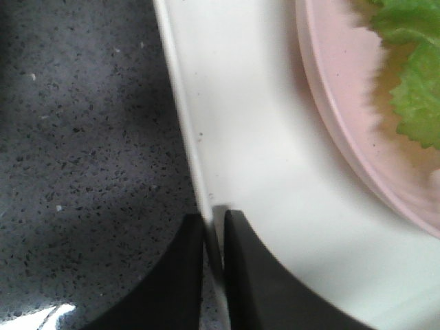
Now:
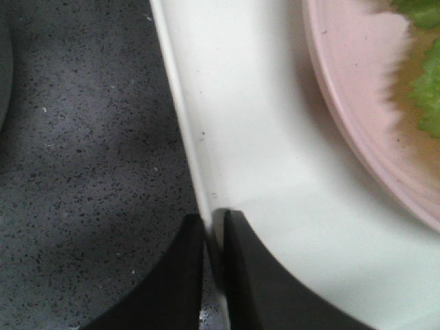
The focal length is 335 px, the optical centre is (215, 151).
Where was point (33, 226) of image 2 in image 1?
[20, 221]
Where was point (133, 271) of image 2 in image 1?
[139, 277]
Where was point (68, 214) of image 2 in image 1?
[62, 207]
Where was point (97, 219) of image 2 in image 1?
[98, 214]
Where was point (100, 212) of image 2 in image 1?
[100, 206]
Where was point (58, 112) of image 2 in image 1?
[51, 80]
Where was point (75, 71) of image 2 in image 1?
[72, 28]
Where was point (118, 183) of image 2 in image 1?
[123, 171]
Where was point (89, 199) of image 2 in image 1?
[88, 189]
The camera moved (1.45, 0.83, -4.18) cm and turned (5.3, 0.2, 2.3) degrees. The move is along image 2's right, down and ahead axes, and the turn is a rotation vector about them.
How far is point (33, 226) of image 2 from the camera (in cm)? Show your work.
Match in image 1: (20, 221)
Lens distortion: small
With the camera's turn undone = (20, 221) rotated by (-5.3, -0.2, -2.3) degrees = (17, 262)
Shift in y = 262 - 226 = 36 px
Pixels from centre = 262 - 151 = 111 px
Depth = (focal length * move down - pixels from centre * move ahead) / shift = (335 * 0.83 - 111 * (-4.18)) / 36 = (278.05 - (-463.98)) / 36 = 742.03 / 36 = 20.6 cm
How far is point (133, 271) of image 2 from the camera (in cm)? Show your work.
Match in image 1: (139, 277)
Lens distortion: small
With the camera's turn undone = (139, 277) rotated by (-5.3, -0.2, -2.3) degrees = (141, 317)
Shift in y = 317 - 271 = 46 px
Pixels from centre = 317 - 151 = 166 px
Depth = (focal length * move down - pixels from centre * move ahead) / shift = (335 * 0.83 - 166 * (-4.18)) / 46 = (278.05 - (-693.88)) / 46 = 971.93 / 46 = 21.1 cm
